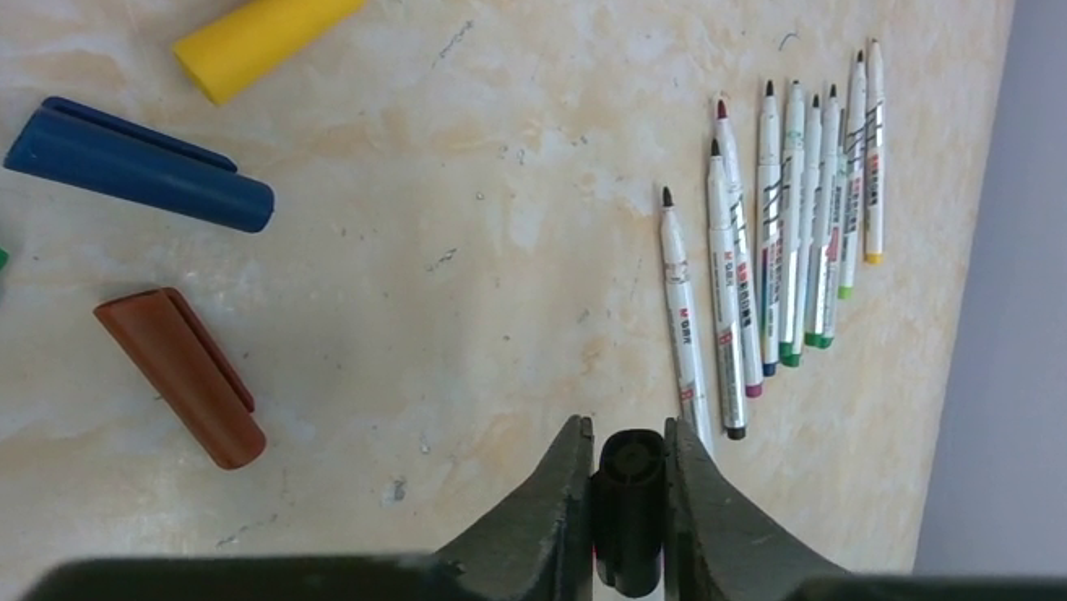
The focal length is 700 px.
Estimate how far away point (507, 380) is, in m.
0.216
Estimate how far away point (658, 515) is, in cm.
12.5
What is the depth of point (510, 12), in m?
0.195
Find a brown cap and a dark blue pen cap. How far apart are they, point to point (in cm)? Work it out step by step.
Brown cap: pixel (155, 328), depth ≈ 13.0 cm
Dark blue pen cap: pixel (78, 147), depth ≈ 11.7 cm
Gap in the image plane ≈ 3.1 cm
Depth gap = 13.0 - 11.7 = 1.3 cm
Distance = √(gap in the image plane² + depth gap²) = √(3.1² + 1.3²) = 3.4 cm
